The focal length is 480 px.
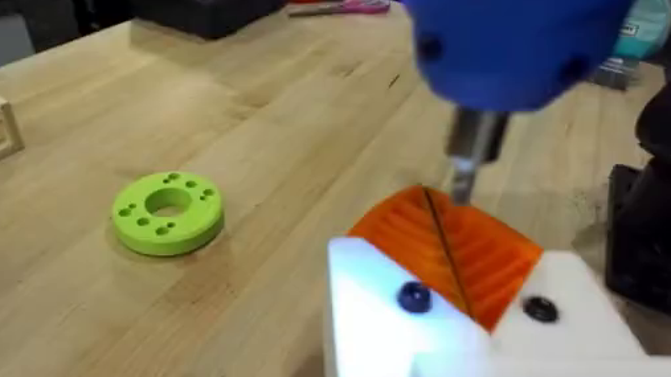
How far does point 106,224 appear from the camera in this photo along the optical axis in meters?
0.39

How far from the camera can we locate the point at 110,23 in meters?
2.59

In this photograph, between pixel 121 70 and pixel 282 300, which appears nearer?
pixel 282 300

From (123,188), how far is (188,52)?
0.31 meters

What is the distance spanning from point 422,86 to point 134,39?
1.375ft

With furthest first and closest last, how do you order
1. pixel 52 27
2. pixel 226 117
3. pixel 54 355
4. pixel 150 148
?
pixel 52 27 > pixel 226 117 > pixel 150 148 > pixel 54 355

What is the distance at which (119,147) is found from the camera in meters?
0.48

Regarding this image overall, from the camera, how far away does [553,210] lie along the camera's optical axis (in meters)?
0.48

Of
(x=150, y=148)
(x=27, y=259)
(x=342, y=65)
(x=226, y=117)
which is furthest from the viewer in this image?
(x=342, y=65)

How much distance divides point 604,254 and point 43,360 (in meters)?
0.45

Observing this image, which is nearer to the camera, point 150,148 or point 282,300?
point 282,300

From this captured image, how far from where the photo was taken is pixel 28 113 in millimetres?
506

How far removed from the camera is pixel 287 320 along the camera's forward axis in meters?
0.34

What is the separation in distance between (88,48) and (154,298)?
1.505ft

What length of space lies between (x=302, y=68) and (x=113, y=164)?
0.31 meters

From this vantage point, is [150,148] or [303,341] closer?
[303,341]

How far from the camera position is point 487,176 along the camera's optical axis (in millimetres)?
516

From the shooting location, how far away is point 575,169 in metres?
0.55

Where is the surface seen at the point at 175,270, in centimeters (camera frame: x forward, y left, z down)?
(36.1, 12.2, 6.3)

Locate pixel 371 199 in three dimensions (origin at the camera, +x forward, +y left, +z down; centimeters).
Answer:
(46.0, -3.3, 1.0)

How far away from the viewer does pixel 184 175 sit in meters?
0.42

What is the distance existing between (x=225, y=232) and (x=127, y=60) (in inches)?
14.18

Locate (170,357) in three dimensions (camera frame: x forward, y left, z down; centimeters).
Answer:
(30.6, 10.7, 10.9)
